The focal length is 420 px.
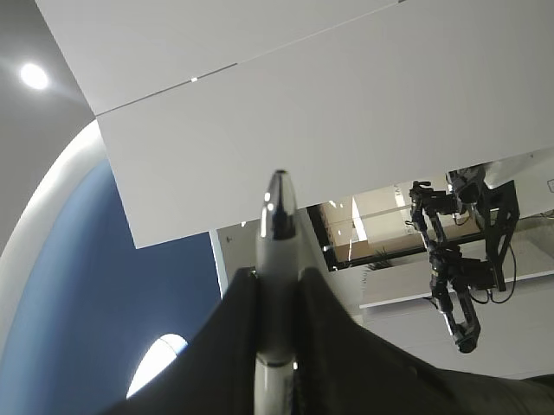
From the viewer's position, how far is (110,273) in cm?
258.9

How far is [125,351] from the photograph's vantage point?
8.348 feet

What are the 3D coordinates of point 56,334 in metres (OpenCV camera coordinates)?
(-1.124, 0.724, 2.168)

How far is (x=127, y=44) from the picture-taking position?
1151 millimetres

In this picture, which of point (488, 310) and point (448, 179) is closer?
point (448, 179)

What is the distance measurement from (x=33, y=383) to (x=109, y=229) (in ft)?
3.10

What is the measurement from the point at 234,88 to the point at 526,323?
10.674 feet

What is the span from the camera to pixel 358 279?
225.61 inches

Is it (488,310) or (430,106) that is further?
(488,310)

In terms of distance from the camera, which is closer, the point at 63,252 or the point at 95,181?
the point at 63,252

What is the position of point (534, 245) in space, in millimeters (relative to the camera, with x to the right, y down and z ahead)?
(2210, 465, 3703)

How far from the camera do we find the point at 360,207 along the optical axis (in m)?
5.93

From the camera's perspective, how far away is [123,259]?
2714mm

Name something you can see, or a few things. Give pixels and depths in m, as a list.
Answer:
- ceiling light (35,75): 2.720 m

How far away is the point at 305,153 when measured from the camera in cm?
112.8

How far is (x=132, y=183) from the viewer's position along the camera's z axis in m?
1.24

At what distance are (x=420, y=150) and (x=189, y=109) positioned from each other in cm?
62.3

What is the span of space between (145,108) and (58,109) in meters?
1.98
